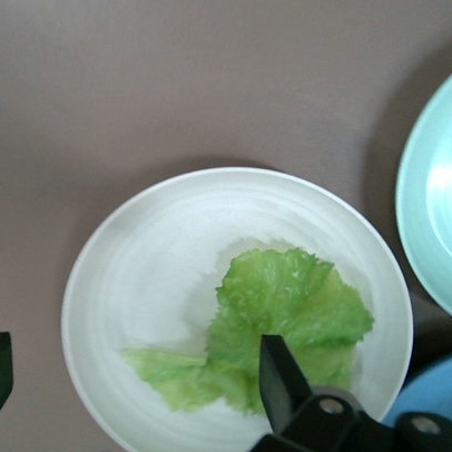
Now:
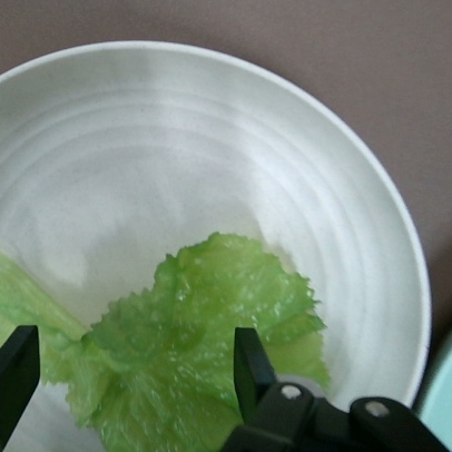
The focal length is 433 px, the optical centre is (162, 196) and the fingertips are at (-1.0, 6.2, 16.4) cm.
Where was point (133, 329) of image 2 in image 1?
[226, 338]
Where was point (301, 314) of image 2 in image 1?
[313, 267]
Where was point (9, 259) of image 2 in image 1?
[142, 349]
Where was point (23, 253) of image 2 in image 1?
[147, 340]
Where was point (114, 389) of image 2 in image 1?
[250, 380]
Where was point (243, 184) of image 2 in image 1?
[229, 222]
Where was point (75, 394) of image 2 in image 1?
[230, 398]
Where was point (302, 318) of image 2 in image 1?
[316, 268]
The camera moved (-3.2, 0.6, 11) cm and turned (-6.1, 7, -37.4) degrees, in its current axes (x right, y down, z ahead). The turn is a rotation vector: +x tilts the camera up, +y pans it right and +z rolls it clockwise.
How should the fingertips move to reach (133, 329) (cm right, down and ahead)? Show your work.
Match in image 1: (226, 338)
Lens distortion: small
Corrected for the turn = (226, 338) rotated by (6.1, -7, 37.4) degrees = (93, 285)
Shift in y = 285 - 329 = -44 px
Pixels from centre = 285 - 196 = 89 px
Depth = (focal length * move down - pixels from centre * move ahead) / shift = (433 * 0.6 - 89 * 11) / (-44) = (259.8 - 979) / (-44) = -719.2 / (-44) = 16.3 cm
Right of the camera = (x - centre x) * depth / focal length = (133 - 162) * 16.3 / 433 = -1.1 cm
Down from the camera = (y - centre y) * depth / focal length = (329 - 196) * 16.3 / 433 = 5.0 cm
Offset = (right, down, depth) - fingertips = (-1.1, 5.0, 16.3) - (-1.0, 6.2, 16.4) = (-0.1, -1.2, -0.1) cm
Between the fingers? maybe
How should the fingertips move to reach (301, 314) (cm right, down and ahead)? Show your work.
Match in image 1: (313, 267)
Lens distortion: small
Corrected for the turn = (313, 267) rotated by (6.1, -7, 37.4) degrees = (201, 279)
Shift in x = 201 - 301 = -100 px
Pixels from centre = 201 - 162 = 39 px
Depth = (focal length * move right - pixels from centre * move ahead) / shift = (433 * (-3.2) - 39 * 11) / (-100) = (-1385.6 - 429) / (-100) = -1814.6 / (-100) = 18.1 cm
Right of the camera = (x - centre x) * depth / focal length = (301 - 162) * 18.1 / 433 = 5.8 cm
Down from the camera = (y - centre y) * depth / focal length = (314 - 196) * 18.1 / 433 = 4.9 cm
Offset = (right, down, depth) - fingertips = (5.8, 4.9, 18.1) - (-1.0, 6.2, 16.4) = (6.8, -1.3, 1.7) cm
Between the fingers? no
